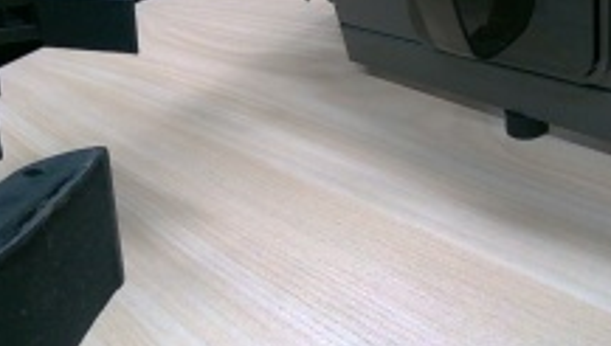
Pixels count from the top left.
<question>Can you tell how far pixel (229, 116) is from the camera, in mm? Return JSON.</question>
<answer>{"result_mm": 299}</answer>
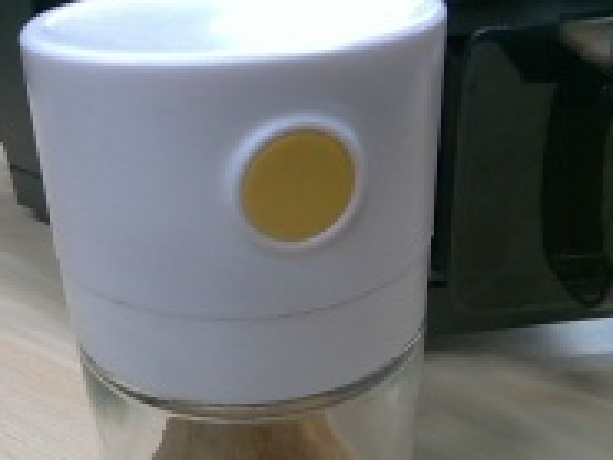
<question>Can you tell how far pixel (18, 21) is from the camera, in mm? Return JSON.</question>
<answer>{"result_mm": 267}</answer>
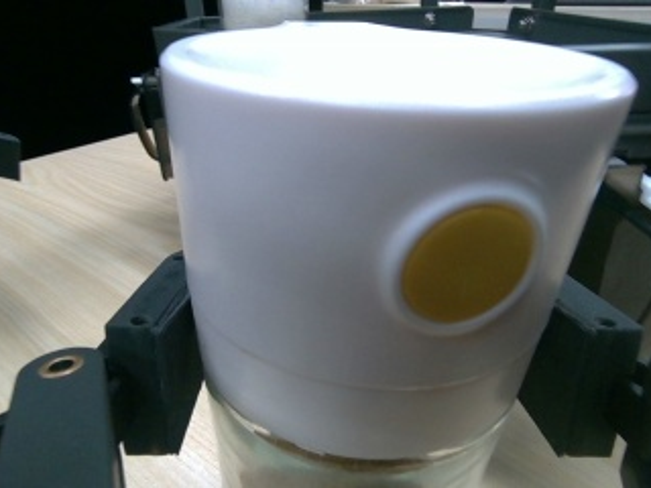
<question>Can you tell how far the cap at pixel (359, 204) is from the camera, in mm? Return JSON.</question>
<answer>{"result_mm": 47}</answer>
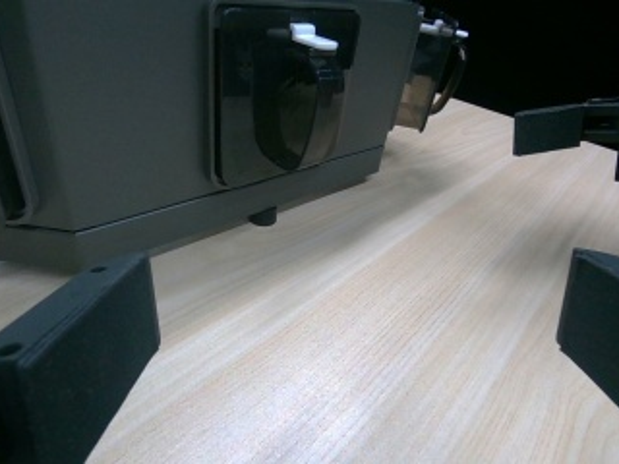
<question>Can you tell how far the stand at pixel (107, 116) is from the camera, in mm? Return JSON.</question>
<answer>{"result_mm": 151}</answer>
